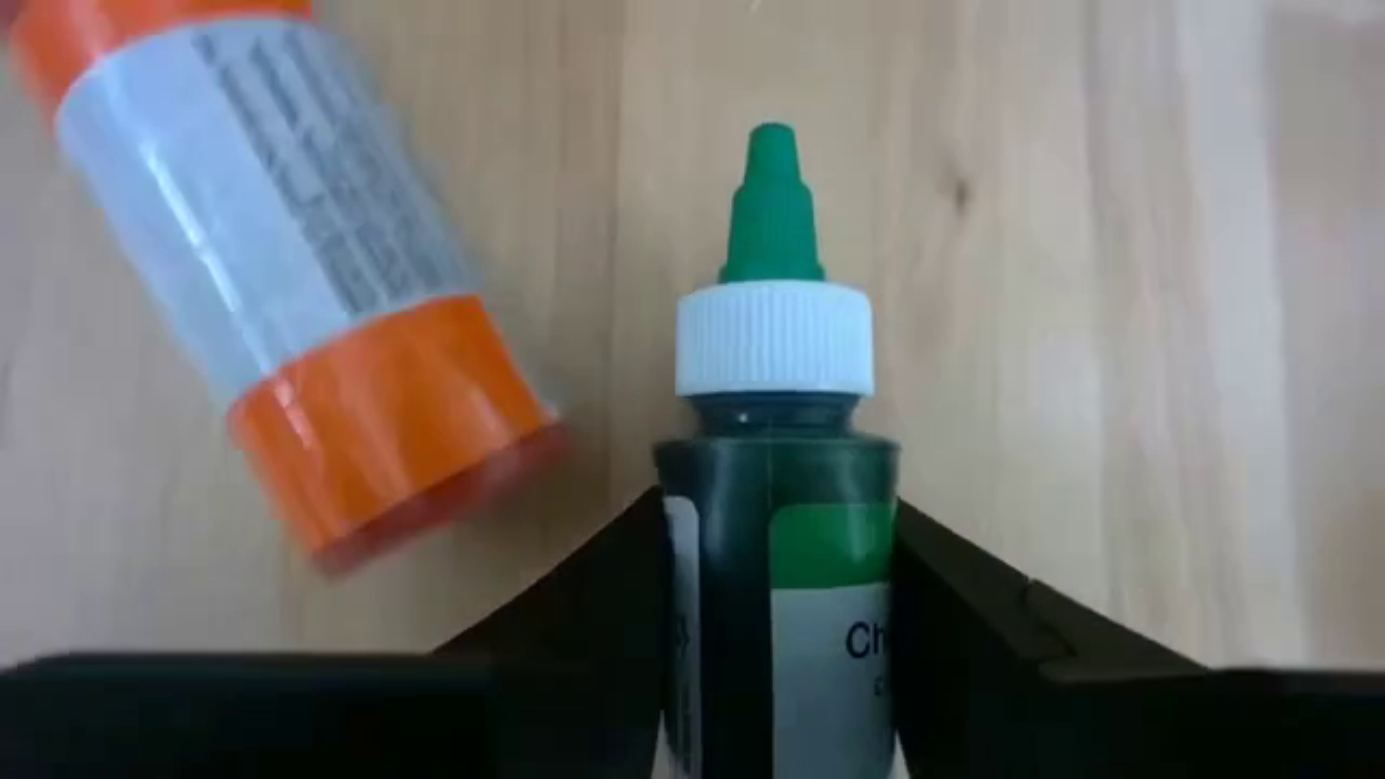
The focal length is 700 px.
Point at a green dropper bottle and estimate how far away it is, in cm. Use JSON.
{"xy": [775, 483], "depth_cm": 8.0}
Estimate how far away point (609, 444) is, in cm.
11.3
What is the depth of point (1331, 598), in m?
0.14
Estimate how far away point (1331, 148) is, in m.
0.16
